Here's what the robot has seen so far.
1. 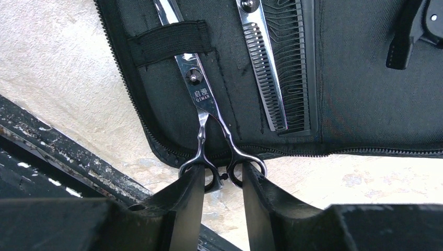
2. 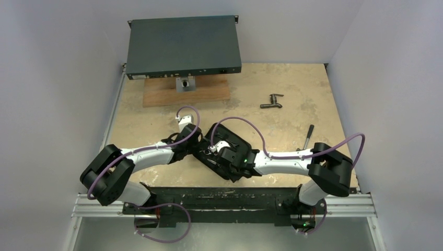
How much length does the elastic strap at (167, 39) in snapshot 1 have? 4.2 cm end to end.
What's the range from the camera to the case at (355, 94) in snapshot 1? It's 12.5 cm away.
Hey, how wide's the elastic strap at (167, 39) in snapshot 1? About 1.5 cm.
